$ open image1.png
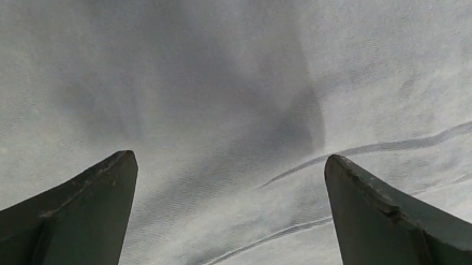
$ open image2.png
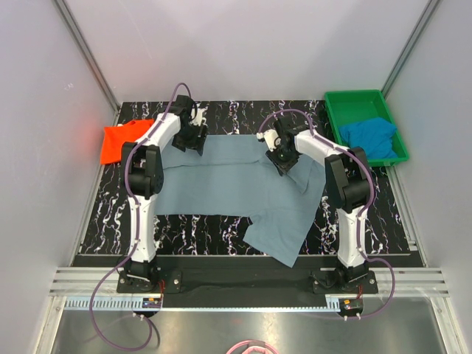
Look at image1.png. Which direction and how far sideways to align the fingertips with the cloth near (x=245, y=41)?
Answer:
Right: 0.5 centimeters
